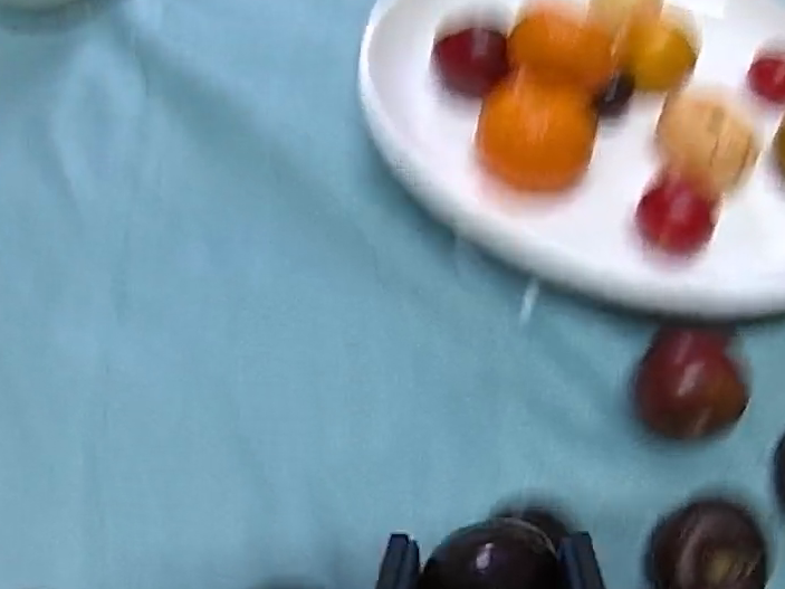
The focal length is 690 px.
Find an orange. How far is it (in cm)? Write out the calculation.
Position in the image: (538, 130)
Opposite edges: (479, 120), (591, 152)
Size in the image = sqrt((591 - 479)^2 + (152 - 120)^2) = 116 px
Real size ≈ 4.4 cm
Depth = focal length * real size / size in the image = 690 * 4.4 / 116 = 26.2 cm
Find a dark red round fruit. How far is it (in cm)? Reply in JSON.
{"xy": [470, 58], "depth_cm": 26.4}
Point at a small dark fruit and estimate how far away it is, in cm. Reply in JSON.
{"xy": [706, 553], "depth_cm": 19.7}
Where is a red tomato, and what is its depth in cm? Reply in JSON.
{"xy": [779, 74], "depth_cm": 29.1}
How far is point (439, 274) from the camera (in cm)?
25.1
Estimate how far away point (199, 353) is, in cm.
23.1
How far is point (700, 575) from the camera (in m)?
0.194
